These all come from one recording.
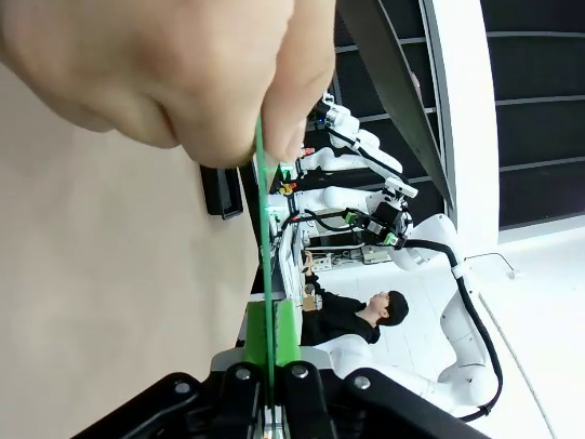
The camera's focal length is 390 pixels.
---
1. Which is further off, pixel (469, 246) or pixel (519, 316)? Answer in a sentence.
Of pixel (469, 246) and pixel (519, 316), the more distant from the viewpoint is pixel (469, 246).
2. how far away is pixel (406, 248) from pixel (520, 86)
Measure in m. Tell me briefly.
A string stretched from pixel (520, 86) to pixel (406, 248) would measure 4.17m.
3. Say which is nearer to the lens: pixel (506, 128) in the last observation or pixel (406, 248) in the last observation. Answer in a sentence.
Between pixel (506, 128) in the last observation and pixel (406, 248) in the last observation, the one closer to the camera is pixel (406, 248) in the last observation.
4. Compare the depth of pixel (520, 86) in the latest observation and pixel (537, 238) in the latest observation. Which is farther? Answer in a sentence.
Of the two, pixel (520, 86) in the latest observation and pixel (537, 238) in the latest observation, the farther is pixel (537, 238) in the latest observation.
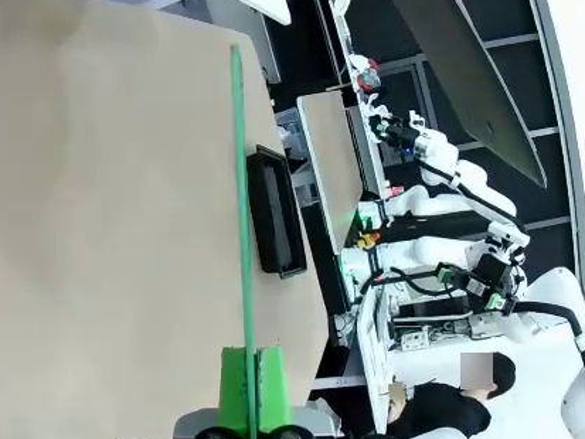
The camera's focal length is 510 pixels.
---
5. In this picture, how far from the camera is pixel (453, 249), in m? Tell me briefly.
The camera is separated from pixel (453, 249) by 2.04m.
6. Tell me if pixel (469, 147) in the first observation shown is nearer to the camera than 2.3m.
No
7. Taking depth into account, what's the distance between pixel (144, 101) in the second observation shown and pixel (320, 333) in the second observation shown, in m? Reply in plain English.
Straight-line distance, pixel (144, 101) in the second observation shown to pixel (320, 333) in the second observation shown: 0.59m.
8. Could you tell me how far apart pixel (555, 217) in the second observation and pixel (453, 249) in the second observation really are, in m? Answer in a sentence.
The straight-line distance between pixel (555, 217) in the second observation and pixel (453, 249) in the second observation is 3.08m.
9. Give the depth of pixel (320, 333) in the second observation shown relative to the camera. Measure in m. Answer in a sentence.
From the lens, pixel (320, 333) in the second observation shown is about 0.93m away.
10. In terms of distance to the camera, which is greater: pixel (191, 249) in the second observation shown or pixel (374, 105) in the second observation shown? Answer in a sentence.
Looking at pixel (191, 249) in the second observation shown and pixel (374, 105) in the second observation shown, the one further back is pixel (374, 105) in the second observation shown.
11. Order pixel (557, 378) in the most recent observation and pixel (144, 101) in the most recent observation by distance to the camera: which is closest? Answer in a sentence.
Comparing how far pixel (557, 378) in the most recent observation and pixel (144, 101) in the most recent observation are from the camera, the nearer is pixel (144, 101) in the most recent observation.
